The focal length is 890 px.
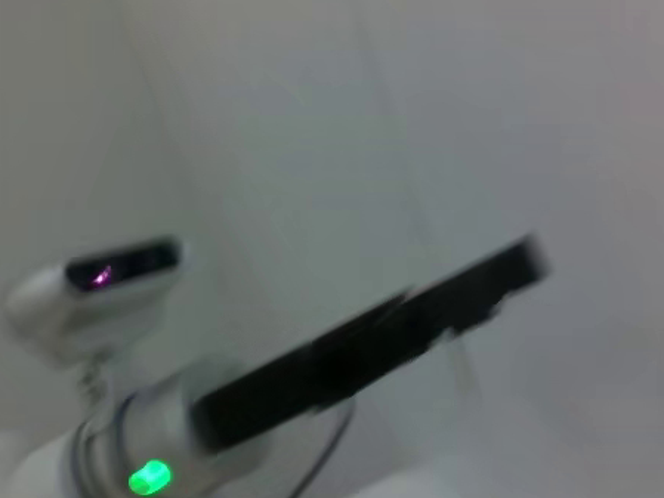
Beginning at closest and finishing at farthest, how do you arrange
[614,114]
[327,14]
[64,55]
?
[614,114]
[327,14]
[64,55]

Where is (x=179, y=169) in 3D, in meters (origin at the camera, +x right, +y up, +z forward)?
(-0.199, 0.105, 1.175)

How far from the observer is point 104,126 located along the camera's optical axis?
44.91 inches

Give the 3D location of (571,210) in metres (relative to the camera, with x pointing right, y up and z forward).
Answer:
(0.138, 0.022, 0.519)

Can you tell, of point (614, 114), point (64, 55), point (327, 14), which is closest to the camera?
point (614, 114)

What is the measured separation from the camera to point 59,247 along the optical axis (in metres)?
1.14

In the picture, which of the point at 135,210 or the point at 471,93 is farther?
the point at 135,210

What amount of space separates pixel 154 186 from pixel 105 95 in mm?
129

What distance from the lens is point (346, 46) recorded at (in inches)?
27.14

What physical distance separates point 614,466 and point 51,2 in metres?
0.87

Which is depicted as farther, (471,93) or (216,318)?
(216,318)

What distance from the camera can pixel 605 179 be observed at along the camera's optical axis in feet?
1.59

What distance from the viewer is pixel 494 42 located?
530mm

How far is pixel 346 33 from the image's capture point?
68.2 centimetres

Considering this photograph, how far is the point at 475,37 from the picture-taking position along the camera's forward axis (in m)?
0.54

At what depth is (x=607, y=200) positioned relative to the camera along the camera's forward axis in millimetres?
489

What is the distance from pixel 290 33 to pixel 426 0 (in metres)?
0.21

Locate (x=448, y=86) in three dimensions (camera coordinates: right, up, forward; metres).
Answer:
(0.075, 0.105, 0.585)

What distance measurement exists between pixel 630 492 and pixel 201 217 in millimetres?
736

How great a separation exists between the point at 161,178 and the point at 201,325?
0.668ft

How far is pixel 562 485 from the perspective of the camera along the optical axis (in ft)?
2.09

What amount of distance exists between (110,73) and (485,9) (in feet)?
2.35

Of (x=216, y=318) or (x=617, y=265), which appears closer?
(x=617, y=265)
